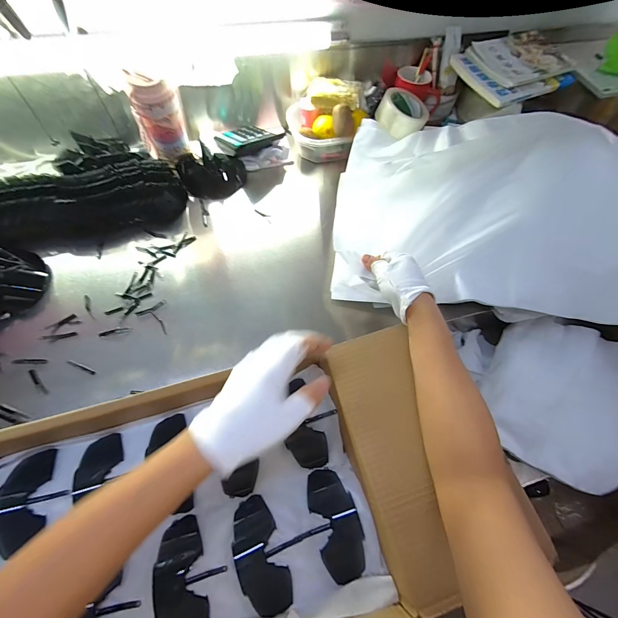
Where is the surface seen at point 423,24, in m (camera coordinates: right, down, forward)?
(0.252, -0.628, 0.676)

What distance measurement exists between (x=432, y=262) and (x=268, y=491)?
0.446m

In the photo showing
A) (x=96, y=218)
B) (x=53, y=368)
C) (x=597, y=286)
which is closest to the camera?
(x=53, y=368)

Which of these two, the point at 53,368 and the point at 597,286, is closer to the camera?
the point at 53,368

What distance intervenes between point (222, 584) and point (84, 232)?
2.058 feet

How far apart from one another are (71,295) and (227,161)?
1.317ft

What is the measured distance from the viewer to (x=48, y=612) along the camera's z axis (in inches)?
8.02

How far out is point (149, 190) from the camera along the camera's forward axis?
60.3cm

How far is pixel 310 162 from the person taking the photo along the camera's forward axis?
29.50 inches

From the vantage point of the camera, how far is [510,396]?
60.3cm

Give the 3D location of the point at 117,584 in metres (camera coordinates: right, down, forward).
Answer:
(-0.234, 0.337, 0.376)

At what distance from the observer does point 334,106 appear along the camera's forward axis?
2.233ft

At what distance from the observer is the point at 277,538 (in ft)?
1.329

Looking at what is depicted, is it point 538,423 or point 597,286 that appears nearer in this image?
point 597,286

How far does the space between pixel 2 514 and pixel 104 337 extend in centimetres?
25.1

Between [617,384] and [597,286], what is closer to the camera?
[597,286]

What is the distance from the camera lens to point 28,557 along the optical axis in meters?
0.219

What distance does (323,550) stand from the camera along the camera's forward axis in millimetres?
399

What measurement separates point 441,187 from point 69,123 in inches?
31.20

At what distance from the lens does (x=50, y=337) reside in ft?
1.606

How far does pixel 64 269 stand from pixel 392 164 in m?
0.638

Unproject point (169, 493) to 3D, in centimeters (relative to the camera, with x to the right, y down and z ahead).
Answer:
(-10.9, 14.3, 23.8)

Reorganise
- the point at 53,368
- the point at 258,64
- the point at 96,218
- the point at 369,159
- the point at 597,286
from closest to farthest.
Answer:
the point at 53,368
the point at 597,286
the point at 96,218
the point at 369,159
the point at 258,64
